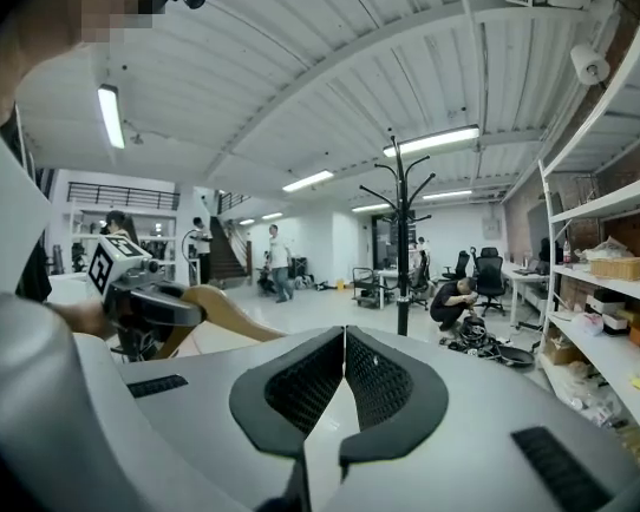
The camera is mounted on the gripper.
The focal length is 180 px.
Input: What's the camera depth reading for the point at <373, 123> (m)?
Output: Approx. 1.92 m
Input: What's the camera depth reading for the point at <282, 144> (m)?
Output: Approx. 2.54 m
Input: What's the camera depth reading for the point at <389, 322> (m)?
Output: Approx. 2.75 m
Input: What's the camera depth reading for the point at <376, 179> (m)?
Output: Approx. 3.92 m
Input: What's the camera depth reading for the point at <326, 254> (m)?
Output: Approx. 5.18 m
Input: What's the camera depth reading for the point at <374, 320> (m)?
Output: Approx. 2.89 m
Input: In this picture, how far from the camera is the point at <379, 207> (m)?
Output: Approx. 4.68 m
